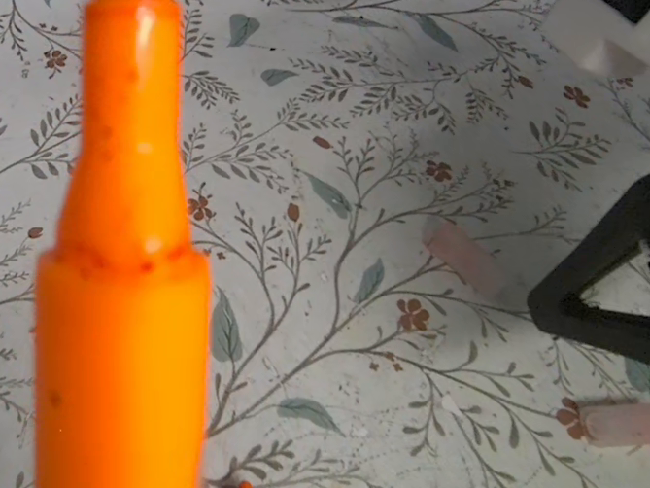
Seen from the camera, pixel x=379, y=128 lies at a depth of 15.3 inches.
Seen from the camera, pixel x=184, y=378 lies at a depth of 2.1 inches.
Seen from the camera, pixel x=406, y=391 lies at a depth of 12.1 inches.
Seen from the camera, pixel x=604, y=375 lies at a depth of 14.0 inches.
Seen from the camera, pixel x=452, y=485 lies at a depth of 11.6 inches.
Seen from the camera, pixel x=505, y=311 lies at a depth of 13.9 inches.
